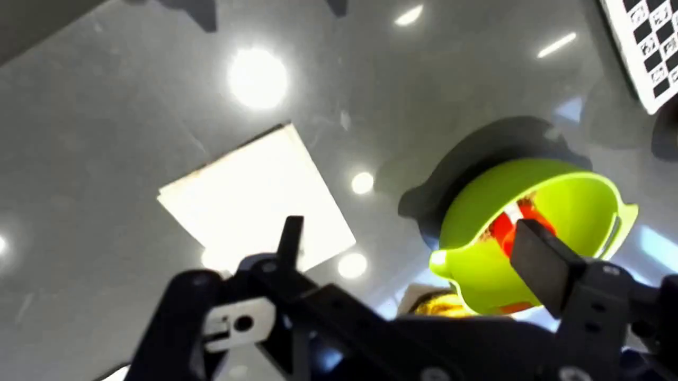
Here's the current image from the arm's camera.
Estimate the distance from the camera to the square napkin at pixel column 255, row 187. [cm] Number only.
35.9
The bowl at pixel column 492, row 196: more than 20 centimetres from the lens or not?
Yes
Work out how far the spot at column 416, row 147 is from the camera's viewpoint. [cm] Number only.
39.0
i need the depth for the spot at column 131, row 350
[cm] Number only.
41.3
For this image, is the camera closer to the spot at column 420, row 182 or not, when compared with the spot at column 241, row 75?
No
